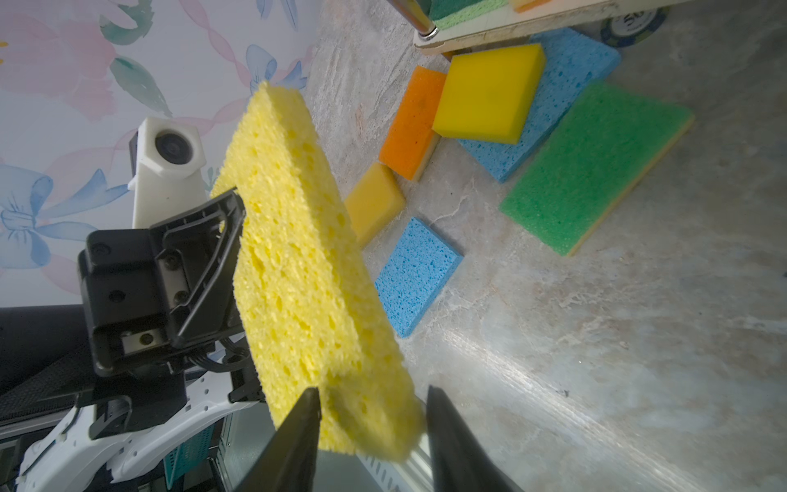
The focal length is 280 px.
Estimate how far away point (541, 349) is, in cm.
24.7
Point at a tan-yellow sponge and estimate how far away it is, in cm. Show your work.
Pixel: (318, 329)
Edge pixels: (238, 126), (361, 450)
Size in pixels = sqrt((361 - 238)^2 + (450 - 126)^2) = 347 px
True size: about 11.9 cm
Distance from the camera = focal length * true size / size in pixels = 280 * 11.9 / 347 = 9.6 cm
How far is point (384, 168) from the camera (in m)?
0.367
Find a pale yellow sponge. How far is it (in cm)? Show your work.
Pixel: (375, 199)
Edge pixels: (355, 186), (389, 222)
Size in pixels = sqrt((389 - 355)^2 + (222 - 186)^2) = 50 px
True size: about 7.1 cm
Distance from the camera = focal length * true size / size in pixels = 280 * 7.1 / 50 = 39.8 cm
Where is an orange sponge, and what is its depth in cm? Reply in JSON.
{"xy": [411, 140], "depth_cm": 34.0}
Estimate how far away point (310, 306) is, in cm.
9.6
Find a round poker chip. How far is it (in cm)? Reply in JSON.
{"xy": [624, 29], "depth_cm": 21.9}
